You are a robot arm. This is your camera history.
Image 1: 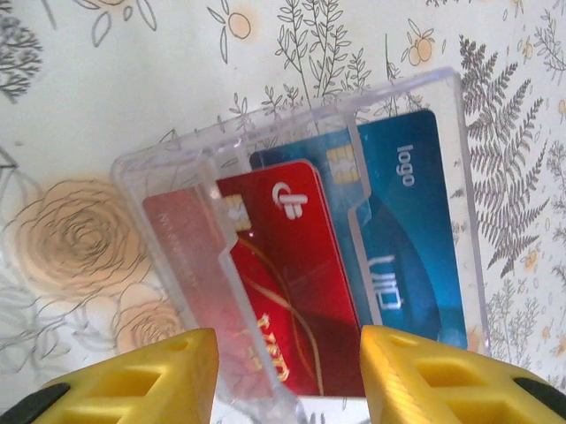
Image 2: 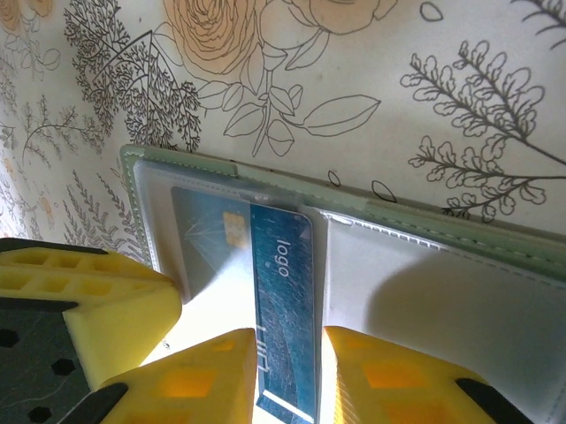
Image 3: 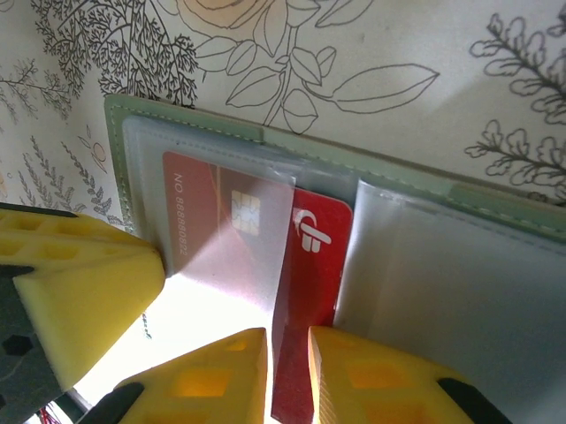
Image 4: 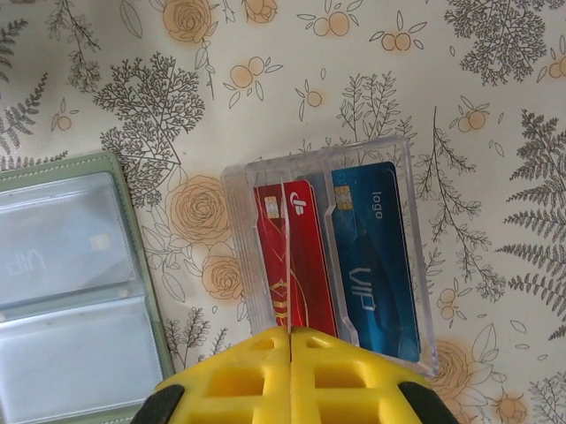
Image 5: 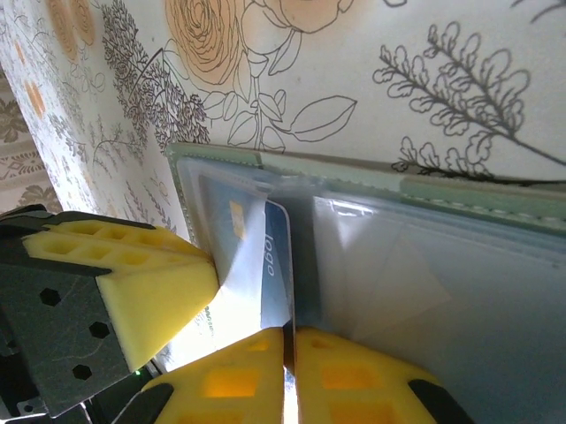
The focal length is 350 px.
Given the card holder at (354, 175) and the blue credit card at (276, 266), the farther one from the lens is the blue credit card.
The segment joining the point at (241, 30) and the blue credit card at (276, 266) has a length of 61 mm.
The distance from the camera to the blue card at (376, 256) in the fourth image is 153 mm.
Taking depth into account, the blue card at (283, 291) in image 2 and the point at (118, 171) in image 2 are 101 mm apart.
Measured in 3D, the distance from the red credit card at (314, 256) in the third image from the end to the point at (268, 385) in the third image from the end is 57 mm.
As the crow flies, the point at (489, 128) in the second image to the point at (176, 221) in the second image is 98 mm.
